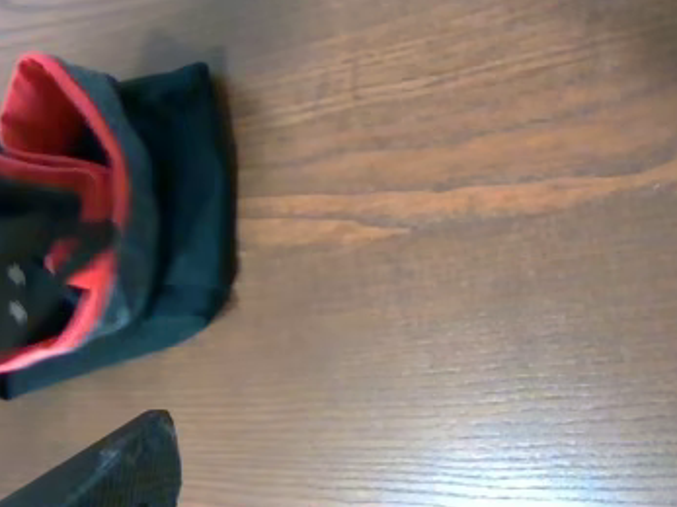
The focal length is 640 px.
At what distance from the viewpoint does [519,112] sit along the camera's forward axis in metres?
0.32

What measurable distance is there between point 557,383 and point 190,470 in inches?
9.00

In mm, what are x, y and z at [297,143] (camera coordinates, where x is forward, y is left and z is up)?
(391, 23, 67)

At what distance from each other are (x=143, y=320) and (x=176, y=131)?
120 mm

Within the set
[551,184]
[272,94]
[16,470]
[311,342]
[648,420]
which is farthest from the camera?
[16,470]

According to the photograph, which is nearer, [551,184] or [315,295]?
[551,184]

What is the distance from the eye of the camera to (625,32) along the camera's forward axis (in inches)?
11.84

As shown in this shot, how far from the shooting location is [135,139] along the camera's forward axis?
407mm

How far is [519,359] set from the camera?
31.0 cm

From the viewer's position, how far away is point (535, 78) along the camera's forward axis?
0.32m

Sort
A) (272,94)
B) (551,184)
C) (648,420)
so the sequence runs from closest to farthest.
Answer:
(648,420)
(551,184)
(272,94)

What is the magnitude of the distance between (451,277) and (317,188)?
3.97 inches

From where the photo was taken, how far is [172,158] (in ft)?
1.37

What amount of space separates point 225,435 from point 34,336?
0.13 meters

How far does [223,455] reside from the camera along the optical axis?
0.39m

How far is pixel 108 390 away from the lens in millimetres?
440

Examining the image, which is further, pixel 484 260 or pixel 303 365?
pixel 303 365

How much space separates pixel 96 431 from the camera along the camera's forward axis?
0.44m

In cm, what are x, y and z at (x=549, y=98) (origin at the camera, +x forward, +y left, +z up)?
(31.7, -11.0, 8.1)

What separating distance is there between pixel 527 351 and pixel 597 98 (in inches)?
5.25

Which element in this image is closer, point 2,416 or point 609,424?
point 609,424

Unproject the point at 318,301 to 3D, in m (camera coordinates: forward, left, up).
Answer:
(0.370, 0.010, -0.027)

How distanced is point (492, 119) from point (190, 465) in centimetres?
27.1
